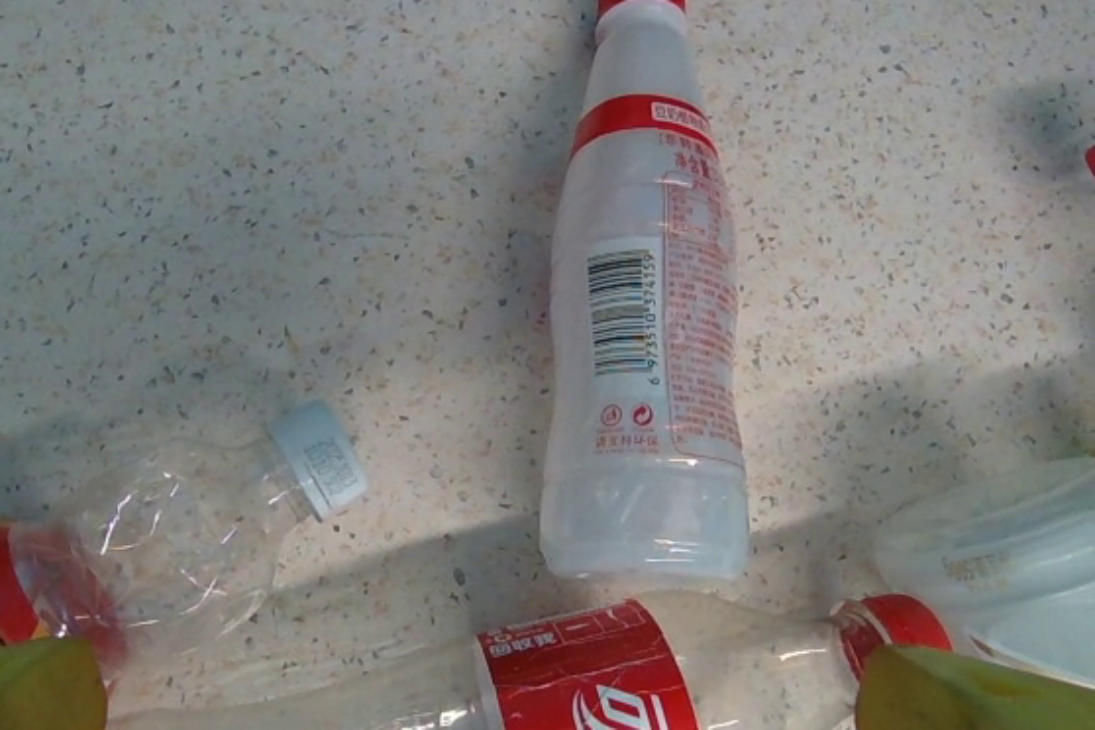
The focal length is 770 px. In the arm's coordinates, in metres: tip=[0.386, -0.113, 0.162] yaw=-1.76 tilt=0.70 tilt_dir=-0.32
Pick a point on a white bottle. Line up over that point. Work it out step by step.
White bottle: pixel (644, 493)
Going straight down, the gripper lands at: (426, 617)
Error right in the picture ≈ 0.050 m
Error up in the picture ≈ 0.033 m
Picture right, in the arm's axes = (cos(yaw), sin(yaw)) = (cos(-1.76), sin(-1.76)) = (-0.188, -0.982)
Picture up, in the arm's axes = (-sin(yaw), cos(yaw)) = (0.982, -0.188)
Move = error right × picture right + error up × picture up = 0.050 × (-0.188, -0.982) + 0.033 × (0.982, -0.188) = (0.023, -0.055) m
Goal = tip + move = (0.386, -0.113) + (0.023, -0.055) = (0.409, -0.168) m
Length of the move = √(0.023² + (-0.055)²) = 0.060 m
Lined up to begin with (within 0.02 m)? 0.060 ≥ 0.02, so no
